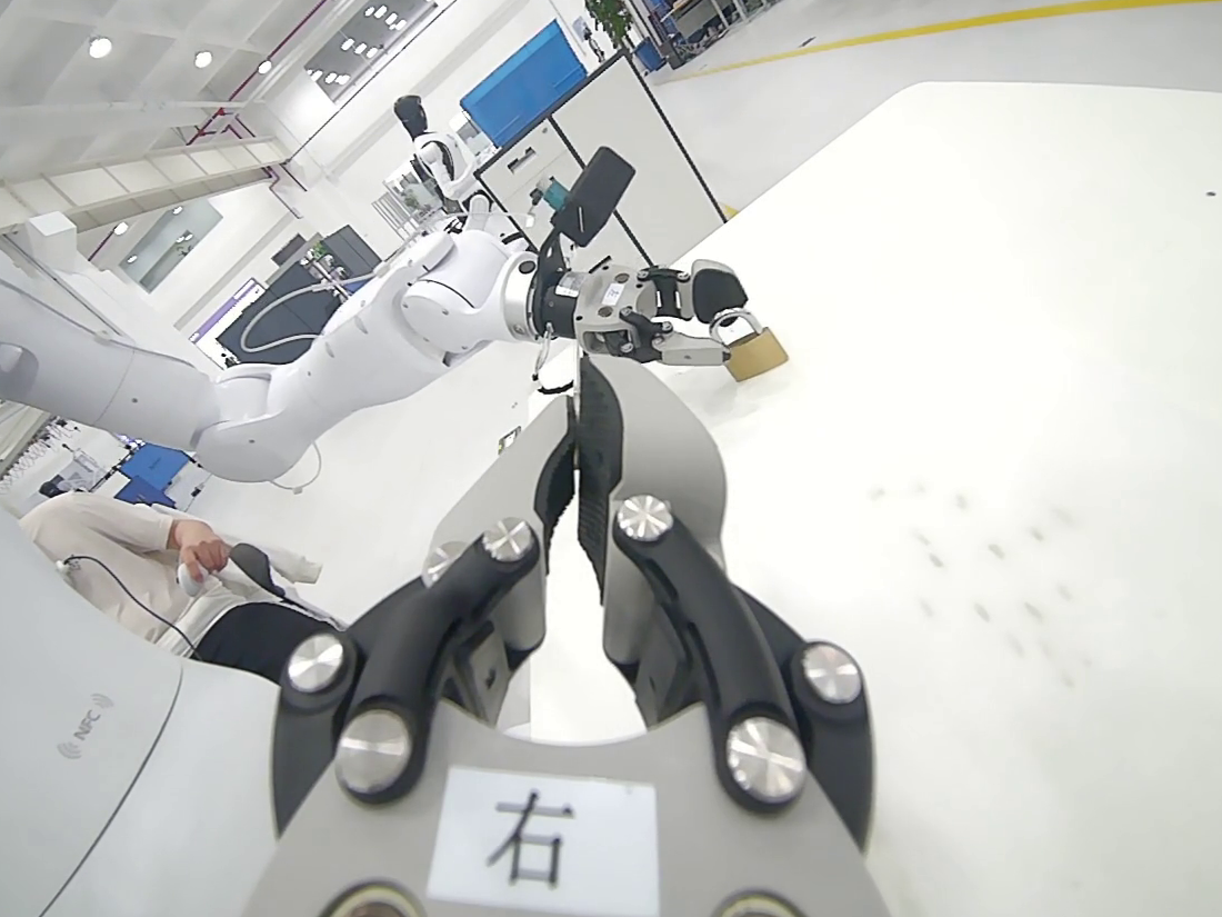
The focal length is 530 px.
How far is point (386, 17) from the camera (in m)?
5.68
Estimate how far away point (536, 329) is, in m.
0.45
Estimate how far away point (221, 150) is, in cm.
588.8
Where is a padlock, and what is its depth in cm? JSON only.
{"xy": [758, 351], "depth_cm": 42.2}
